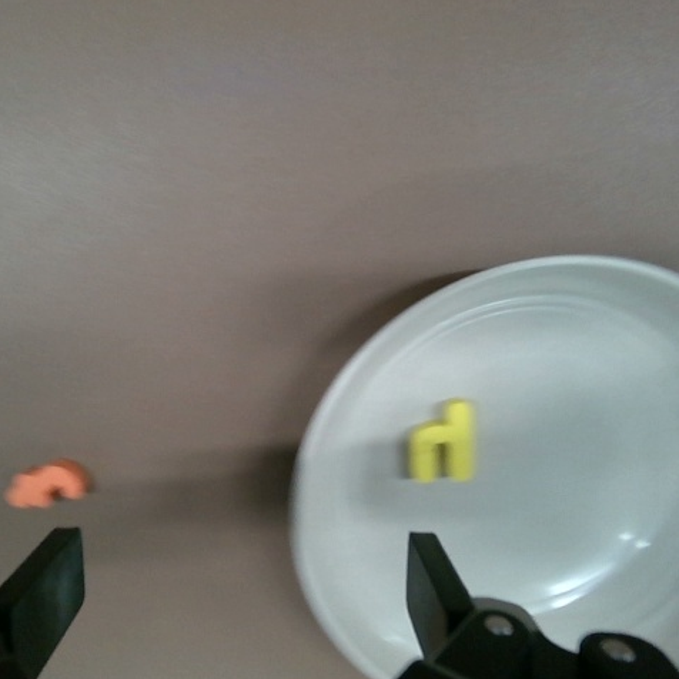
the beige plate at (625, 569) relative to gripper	right: 0.162 metres, then down: 0.050 metres, then forward: 0.072 metres
